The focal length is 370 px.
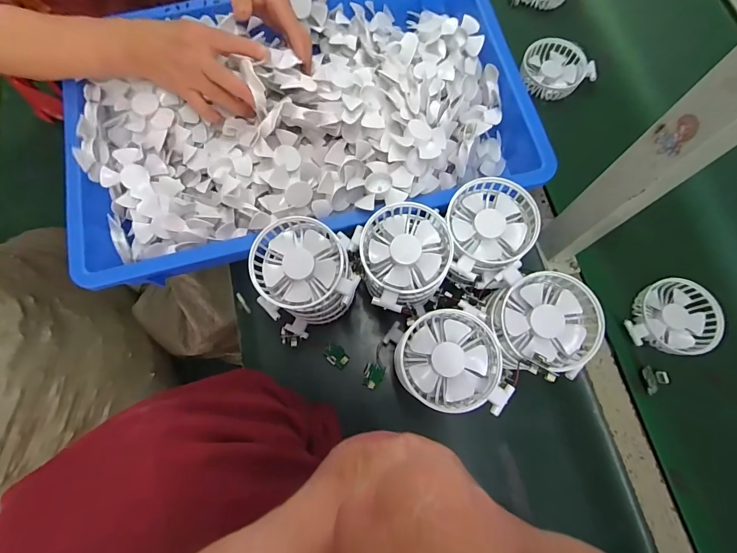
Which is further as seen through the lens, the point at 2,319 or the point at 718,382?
the point at 2,319

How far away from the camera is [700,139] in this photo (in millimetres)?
256

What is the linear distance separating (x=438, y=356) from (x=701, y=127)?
256 millimetres

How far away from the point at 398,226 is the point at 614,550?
15.82 inches

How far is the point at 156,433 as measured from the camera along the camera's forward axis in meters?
0.166

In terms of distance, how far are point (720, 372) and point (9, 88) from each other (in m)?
2.189

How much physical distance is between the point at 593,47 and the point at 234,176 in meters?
0.556

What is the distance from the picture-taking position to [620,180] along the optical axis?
33.2cm

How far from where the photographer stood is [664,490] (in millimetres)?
409

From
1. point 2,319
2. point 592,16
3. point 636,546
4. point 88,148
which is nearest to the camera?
point 636,546

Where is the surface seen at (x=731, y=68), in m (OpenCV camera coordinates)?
(0.221, -0.126, 0.228)

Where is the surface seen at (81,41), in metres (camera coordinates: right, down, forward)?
(-0.341, -0.279, 0.444)

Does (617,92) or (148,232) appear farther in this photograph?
(617,92)

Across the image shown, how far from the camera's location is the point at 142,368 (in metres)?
0.937

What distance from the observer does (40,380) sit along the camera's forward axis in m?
0.761

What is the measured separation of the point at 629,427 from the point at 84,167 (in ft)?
2.299

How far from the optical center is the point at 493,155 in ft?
1.623

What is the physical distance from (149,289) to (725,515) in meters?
1.170

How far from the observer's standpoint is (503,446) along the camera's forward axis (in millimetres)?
433

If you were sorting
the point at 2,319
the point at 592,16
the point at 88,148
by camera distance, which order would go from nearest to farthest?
the point at 88,148, the point at 592,16, the point at 2,319

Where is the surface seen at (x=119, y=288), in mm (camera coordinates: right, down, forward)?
(-635, 31, 953)

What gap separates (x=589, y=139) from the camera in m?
0.569

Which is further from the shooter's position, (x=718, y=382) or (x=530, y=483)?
(x=718, y=382)
